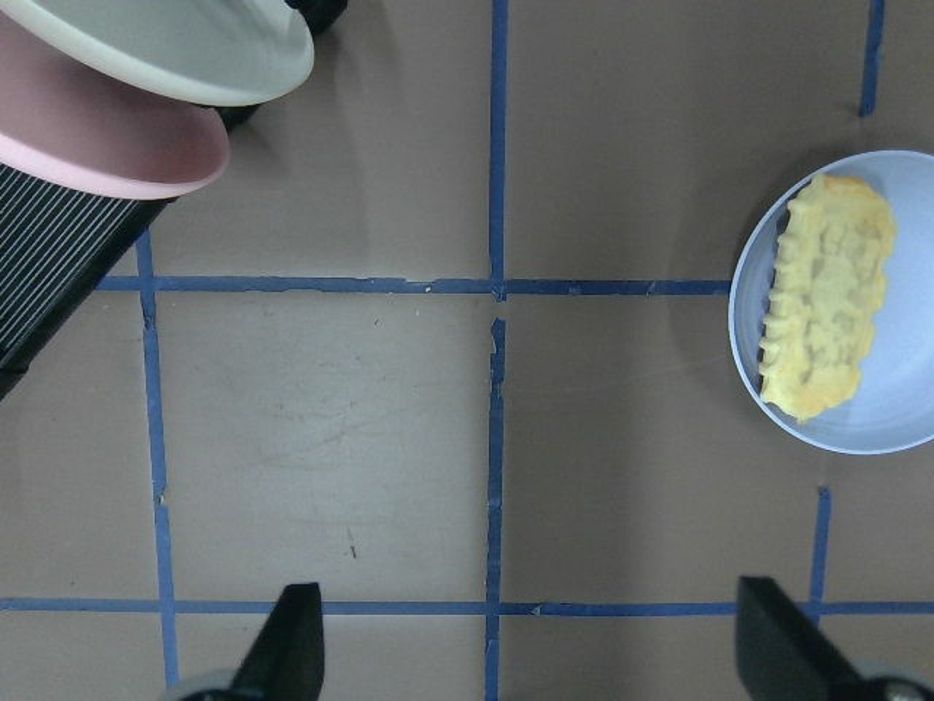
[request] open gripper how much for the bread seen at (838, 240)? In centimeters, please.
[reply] My estimate is 6.6 centimeters.
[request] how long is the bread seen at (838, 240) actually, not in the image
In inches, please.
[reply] 6.1 inches.
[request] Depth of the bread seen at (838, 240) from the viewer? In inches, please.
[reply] Maybe 16.2 inches.
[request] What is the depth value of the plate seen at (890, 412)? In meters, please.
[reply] 0.472 meters from the camera.
